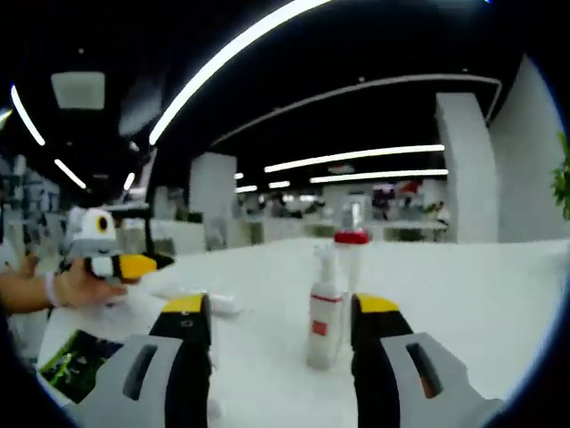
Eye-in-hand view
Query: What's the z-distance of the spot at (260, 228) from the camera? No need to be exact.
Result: around 3.3 m
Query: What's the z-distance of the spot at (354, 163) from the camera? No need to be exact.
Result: around 4.2 m
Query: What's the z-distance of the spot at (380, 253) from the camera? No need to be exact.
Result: around 0.6 m
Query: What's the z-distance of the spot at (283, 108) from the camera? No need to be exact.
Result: around 2.8 m
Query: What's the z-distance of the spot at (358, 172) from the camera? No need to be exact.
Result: around 4.2 m
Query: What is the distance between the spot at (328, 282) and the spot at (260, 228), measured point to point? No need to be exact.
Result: around 3.2 m
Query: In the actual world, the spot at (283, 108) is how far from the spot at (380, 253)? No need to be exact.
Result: around 3.0 m
